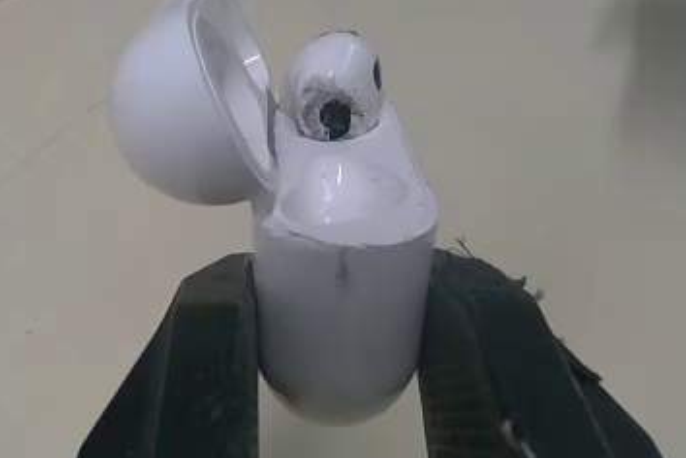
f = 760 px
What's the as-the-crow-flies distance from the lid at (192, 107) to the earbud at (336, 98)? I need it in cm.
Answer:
about 1.6 centimetres
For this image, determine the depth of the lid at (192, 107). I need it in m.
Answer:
about 0.075 metres
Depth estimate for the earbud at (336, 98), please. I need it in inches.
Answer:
about 3.2 inches
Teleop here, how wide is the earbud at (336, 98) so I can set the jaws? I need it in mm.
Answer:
about 11 millimetres
